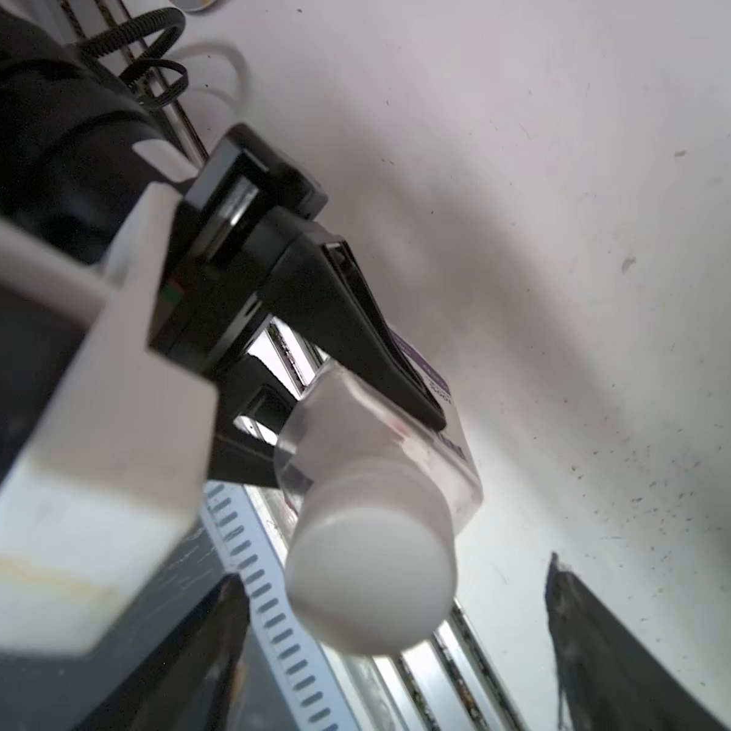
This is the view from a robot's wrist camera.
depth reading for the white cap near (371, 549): 8.7cm
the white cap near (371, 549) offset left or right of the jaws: left by 0.6cm
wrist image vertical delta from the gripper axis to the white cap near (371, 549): up by 1.6cm
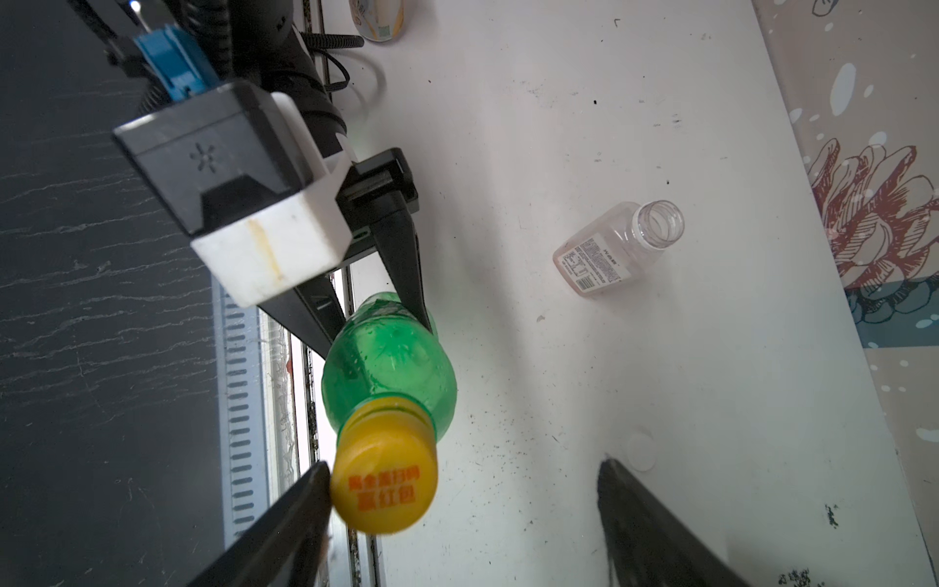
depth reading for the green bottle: 8.9cm
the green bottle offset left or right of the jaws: left by 2.2cm
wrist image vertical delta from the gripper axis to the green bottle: up by 0.6cm
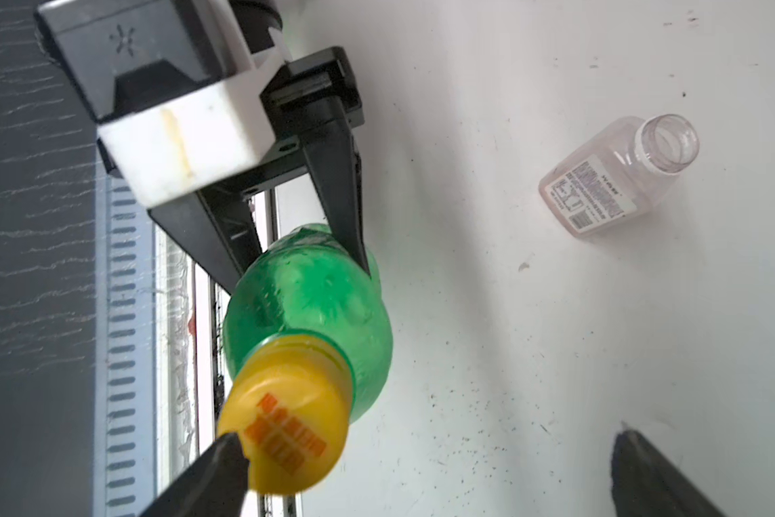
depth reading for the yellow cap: 10.1cm
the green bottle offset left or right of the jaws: left by 2.5cm
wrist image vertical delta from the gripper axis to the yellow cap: up by 0.3cm
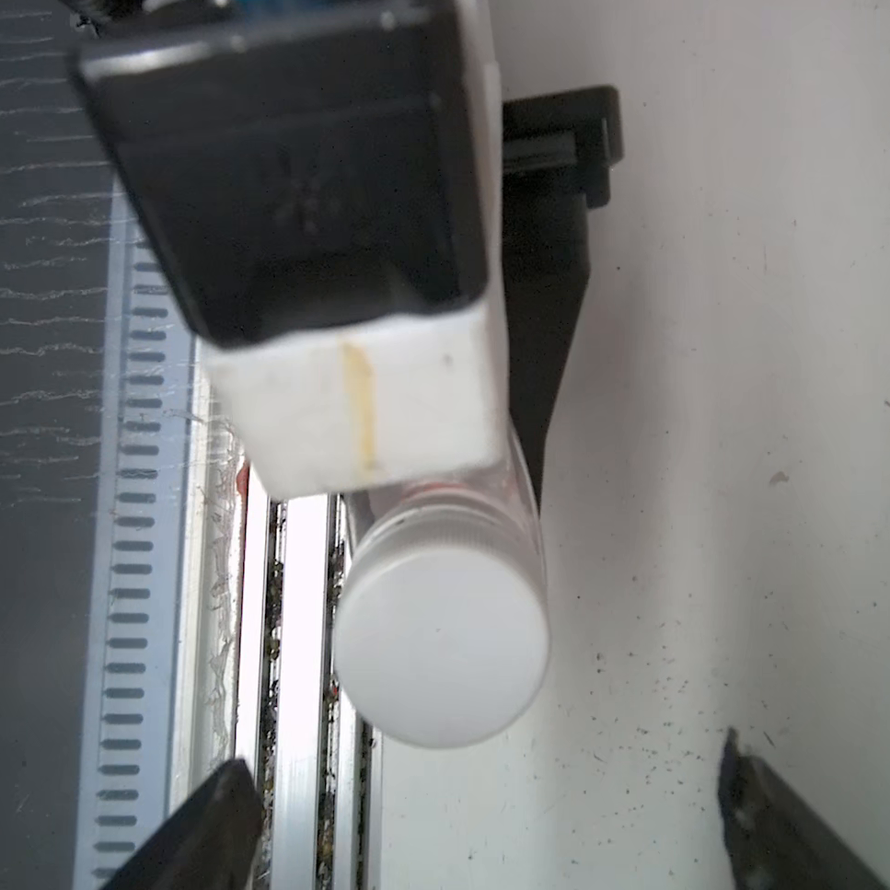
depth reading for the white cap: 11.3cm
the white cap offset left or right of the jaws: left by 0.5cm
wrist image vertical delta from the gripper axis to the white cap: up by 0.5cm
